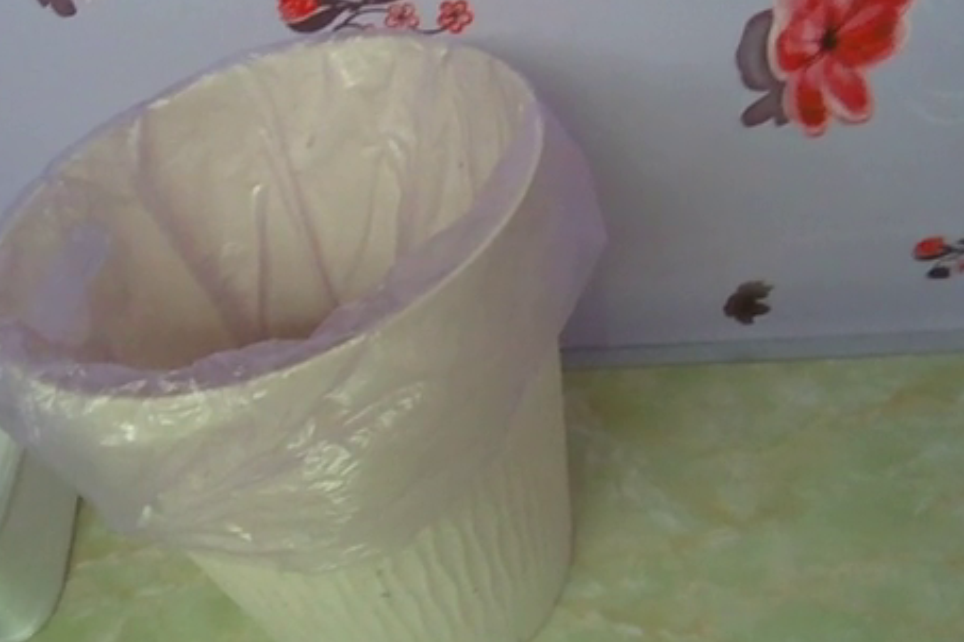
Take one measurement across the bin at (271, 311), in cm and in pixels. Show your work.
Actual size ≈ 25.0 cm
Opposite edges: (179, 547), (523, 82)
Apparent size = √((523 − 179)² + (547 − 82)²) = 578 px
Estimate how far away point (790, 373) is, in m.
0.585
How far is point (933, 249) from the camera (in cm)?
54.8
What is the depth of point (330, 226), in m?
0.524
